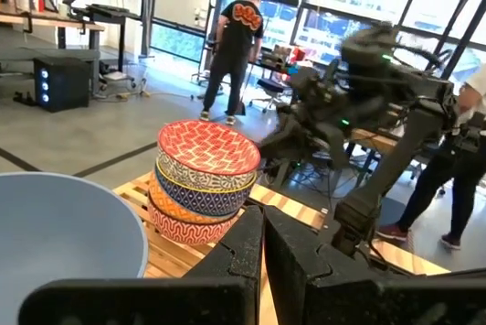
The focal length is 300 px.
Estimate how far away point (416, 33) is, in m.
3.952
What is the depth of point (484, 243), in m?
2.742
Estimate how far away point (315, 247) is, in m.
0.071
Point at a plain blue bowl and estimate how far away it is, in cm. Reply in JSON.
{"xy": [37, 228], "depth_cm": 23.5}
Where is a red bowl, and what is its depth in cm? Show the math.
Pixel: (202, 145)
Endpoints: (158, 140), (259, 155)
Size in the image = sqrt((259 - 158)^2 + (155 - 140)^2) = 102 px
Physical size ≈ 11.8 cm
Distance = focal length * physical size / size in the image = 300 * 11.8 / 102 = 34.7 cm
